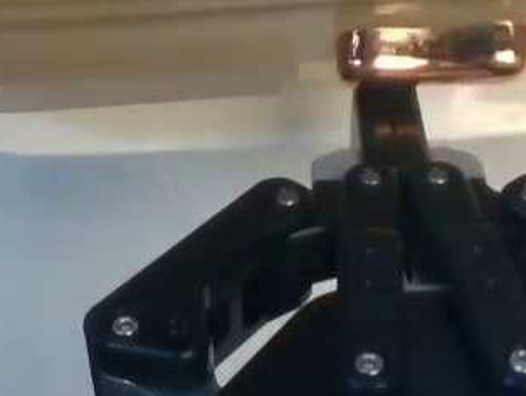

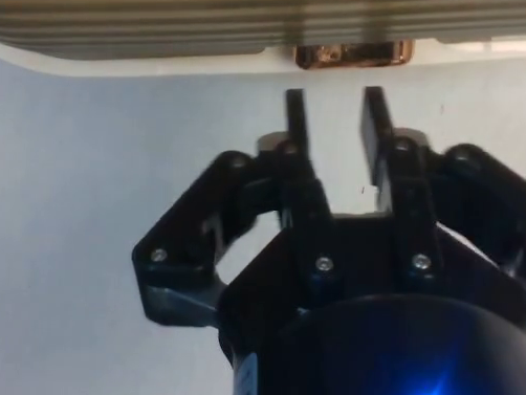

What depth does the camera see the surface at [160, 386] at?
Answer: 514mm
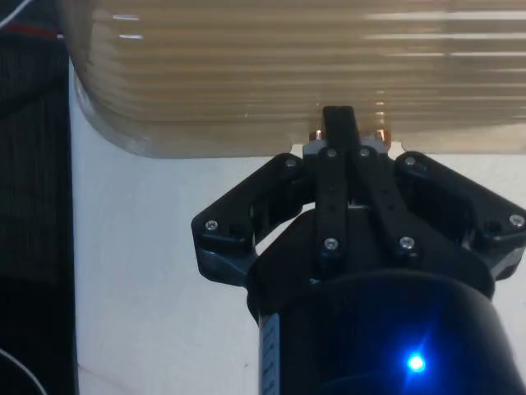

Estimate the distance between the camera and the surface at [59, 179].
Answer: 1429mm
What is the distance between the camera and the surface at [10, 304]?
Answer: 1605mm
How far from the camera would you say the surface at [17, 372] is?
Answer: 1296mm
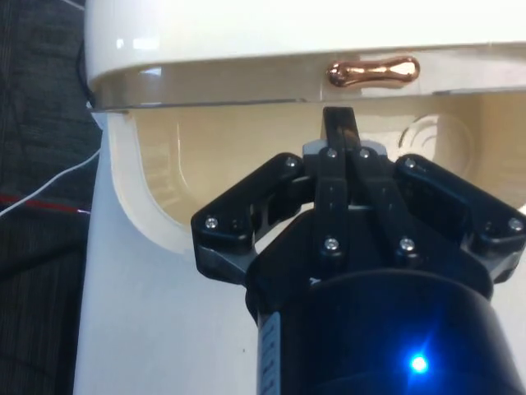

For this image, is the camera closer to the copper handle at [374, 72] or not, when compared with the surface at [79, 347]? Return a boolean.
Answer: True
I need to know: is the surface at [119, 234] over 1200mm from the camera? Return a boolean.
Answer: False
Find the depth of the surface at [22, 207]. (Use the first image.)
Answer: 490mm
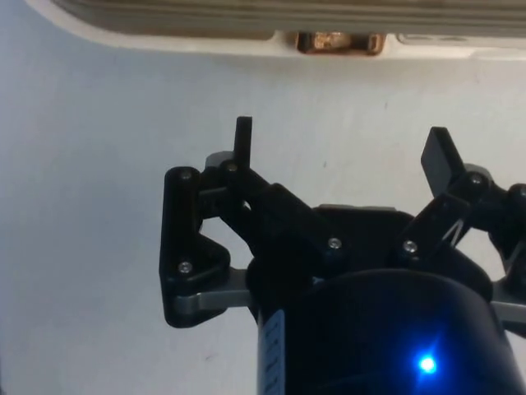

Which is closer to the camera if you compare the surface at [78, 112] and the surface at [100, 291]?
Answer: The surface at [78, 112]
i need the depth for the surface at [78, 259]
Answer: 493mm
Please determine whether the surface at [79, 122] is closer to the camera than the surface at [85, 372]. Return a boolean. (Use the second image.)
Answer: True
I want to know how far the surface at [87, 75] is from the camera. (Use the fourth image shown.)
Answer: 277mm
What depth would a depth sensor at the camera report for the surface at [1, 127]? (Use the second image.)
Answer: 431mm
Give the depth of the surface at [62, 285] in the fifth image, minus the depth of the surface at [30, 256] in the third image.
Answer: -1048mm
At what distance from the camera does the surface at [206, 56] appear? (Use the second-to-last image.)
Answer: 248mm
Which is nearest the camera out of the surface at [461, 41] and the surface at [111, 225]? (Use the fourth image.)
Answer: The surface at [461, 41]
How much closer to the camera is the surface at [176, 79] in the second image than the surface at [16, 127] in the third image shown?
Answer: 965mm
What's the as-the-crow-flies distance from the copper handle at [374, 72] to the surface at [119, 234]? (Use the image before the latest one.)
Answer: 378mm
